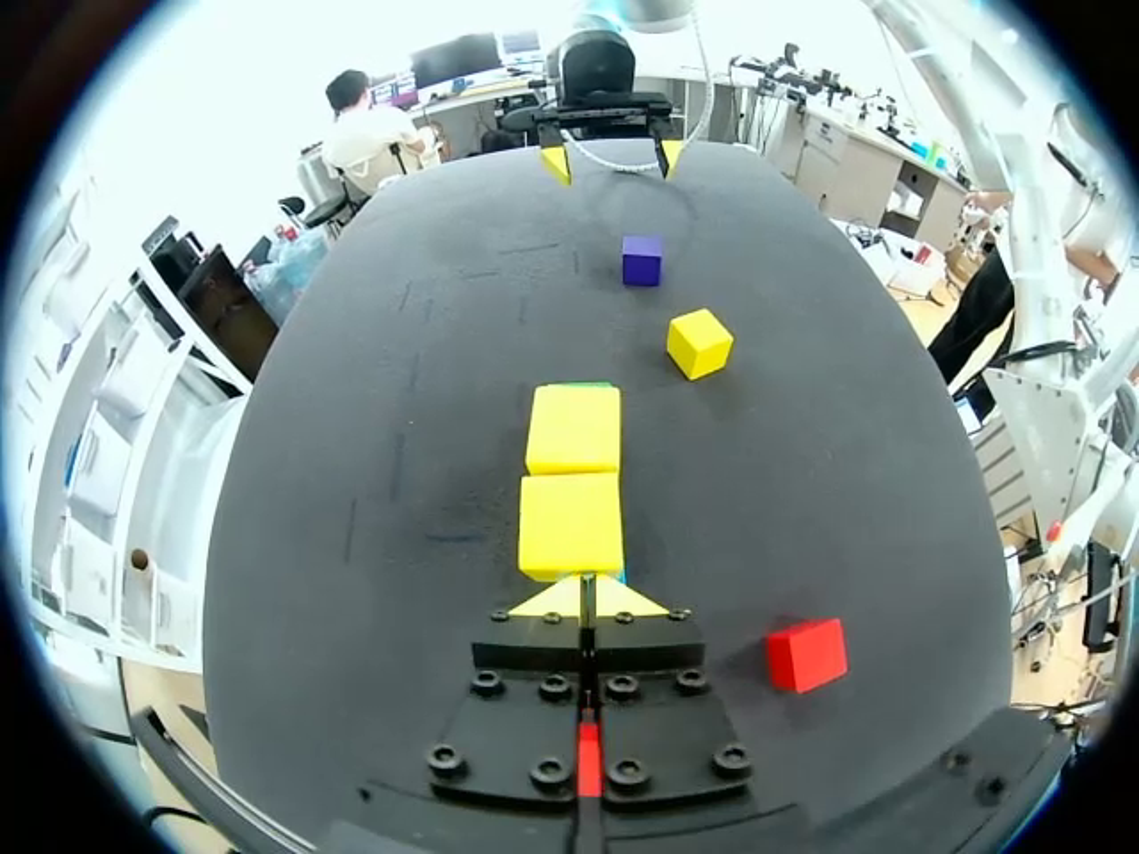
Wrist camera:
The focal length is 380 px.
Question: Determine whether the yellow cube at (x=572, y=511) is wider than 7.1 centimetres. (Y/N)
Answer: N

Question: Need depth of the yellow cube at (x=572, y=511) from the camera.
Answer: 11.1 centimetres

Question: Which one's nearer, the purple cube at (x=643, y=253) or the red cube at (x=808, y=650)?
Answer: the red cube

